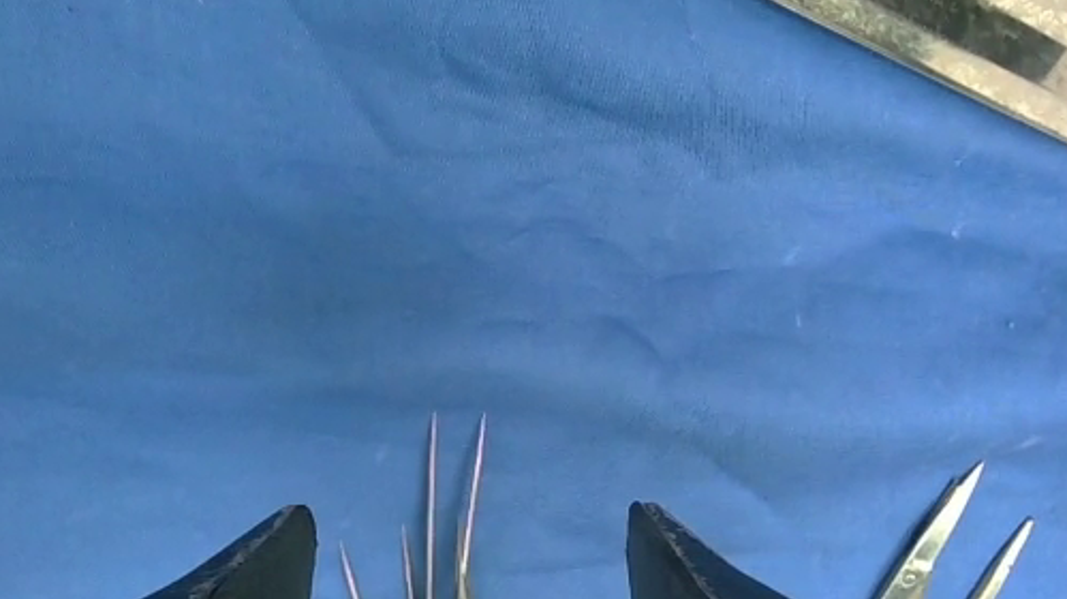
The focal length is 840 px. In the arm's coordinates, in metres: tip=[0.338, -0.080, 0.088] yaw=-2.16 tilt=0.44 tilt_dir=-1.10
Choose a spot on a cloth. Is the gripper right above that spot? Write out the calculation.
Cloth: pixel (232, 165)
Spot straight below the gripper: (421, 357)
Offset right in the picture: about -0.039 m
Offset up in the picture: about 0.049 m
Picture right, in the arm's axes = (cos(yaw), sin(yaw)) = (cos(-2.16), sin(-2.16)) = (-0.556, -0.831)
Picture up, in the arm's axes = (-sin(yaw), cos(yaw)) = (0.831, -0.556)
Move = offset right * picture right + offset up * picture up = -0.039 * (-0.556, -0.831) + 0.049 * (0.831, -0.556) = (0.062, 0.005) m
New position = tip + move = (0.338, -0.080) + (0.062, 0.005) = (0.400, -0.075) m
Length of the move = sqrt(0.062^2 + 0.005^2) = 0.062 m
Lined up (within 0.02 m)? 0.062 >= 0.02, so no
